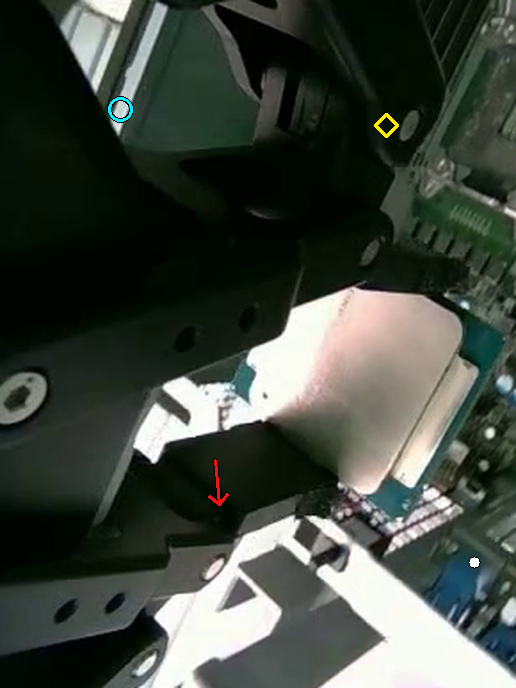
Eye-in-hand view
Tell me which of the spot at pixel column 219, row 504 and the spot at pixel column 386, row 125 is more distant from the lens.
The spot at pixel column 219, row 504
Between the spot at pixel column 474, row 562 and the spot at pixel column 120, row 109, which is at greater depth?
The spot at pixel column 120, row 109
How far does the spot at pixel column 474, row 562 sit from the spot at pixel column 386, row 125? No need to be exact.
Approximately 7 inches
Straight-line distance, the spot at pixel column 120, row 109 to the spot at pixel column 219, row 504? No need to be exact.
Approximately 7 inches
